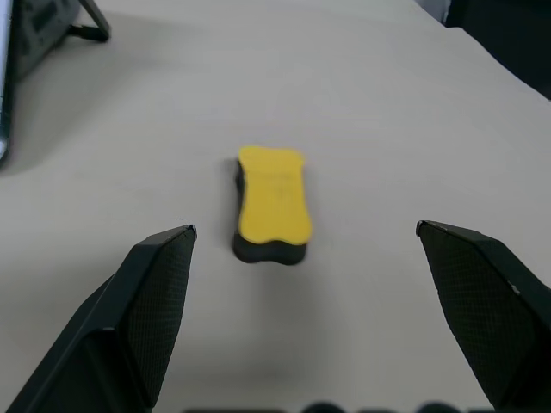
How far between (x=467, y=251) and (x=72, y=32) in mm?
312

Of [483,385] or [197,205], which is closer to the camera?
[483,385]

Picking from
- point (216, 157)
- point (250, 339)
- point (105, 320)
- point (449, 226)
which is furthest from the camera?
point (216, 157)

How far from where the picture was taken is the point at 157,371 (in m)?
0.071

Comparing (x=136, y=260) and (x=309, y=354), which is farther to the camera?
(x=309, y=354)

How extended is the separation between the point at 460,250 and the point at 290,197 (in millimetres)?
92

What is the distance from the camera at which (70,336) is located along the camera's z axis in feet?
0.188

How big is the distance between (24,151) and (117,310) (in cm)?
16.2

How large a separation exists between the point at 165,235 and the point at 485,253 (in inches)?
2.96

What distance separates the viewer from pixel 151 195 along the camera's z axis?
6.83 inches

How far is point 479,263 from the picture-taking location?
0.073m

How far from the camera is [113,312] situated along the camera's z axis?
6.0 centimetres

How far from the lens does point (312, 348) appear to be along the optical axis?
131mm

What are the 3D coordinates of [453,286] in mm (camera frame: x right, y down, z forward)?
(45, 20, 84)

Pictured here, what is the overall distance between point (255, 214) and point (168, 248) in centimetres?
7.5

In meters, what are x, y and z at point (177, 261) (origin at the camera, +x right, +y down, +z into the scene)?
(-0.024, 0.014, 0.087)

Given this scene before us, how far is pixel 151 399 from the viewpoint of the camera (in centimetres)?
6.8

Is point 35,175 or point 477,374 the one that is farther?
point 35,175

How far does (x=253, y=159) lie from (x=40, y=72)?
166mm

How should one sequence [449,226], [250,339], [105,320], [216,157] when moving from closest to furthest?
[105,320]
[449,226]
[250,339]
[216,157]

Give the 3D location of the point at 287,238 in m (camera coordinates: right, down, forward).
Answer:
(0.007, 0.014, 0.146)

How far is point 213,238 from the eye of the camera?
16.3cm

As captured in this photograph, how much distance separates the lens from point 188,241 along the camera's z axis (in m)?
0.098
